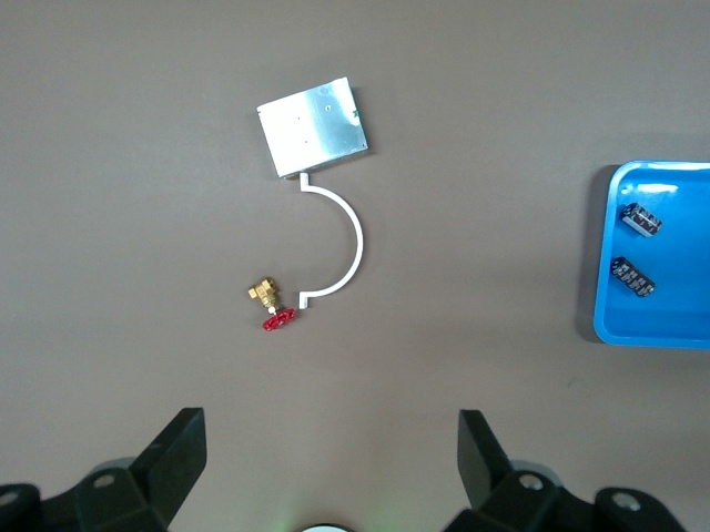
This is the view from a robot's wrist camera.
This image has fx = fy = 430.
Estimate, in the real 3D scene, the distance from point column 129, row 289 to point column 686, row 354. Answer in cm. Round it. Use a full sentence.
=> As the crow flies, point column 129, row 289 to point column 686, row 354 is 86 cm.
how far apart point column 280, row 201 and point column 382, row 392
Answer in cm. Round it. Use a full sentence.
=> From point column 280, row 201 to point column 382, row 392 it is 34 cm.
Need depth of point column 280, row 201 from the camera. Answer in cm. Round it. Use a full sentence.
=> Relative to the camera, point column 280, row 201 sits at a depth of 64 cm.
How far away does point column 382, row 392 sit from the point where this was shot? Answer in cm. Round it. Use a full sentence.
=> The camera's distance to point column 382, row 392 comes out to 68 cm.
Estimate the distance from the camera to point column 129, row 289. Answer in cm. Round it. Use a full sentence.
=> The range from the camera to point column 129, row 289 is 67 cm.
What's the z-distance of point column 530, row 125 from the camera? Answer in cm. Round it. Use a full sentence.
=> As far as I can tell, point column 530, row 125 is 61 cm from the camera.
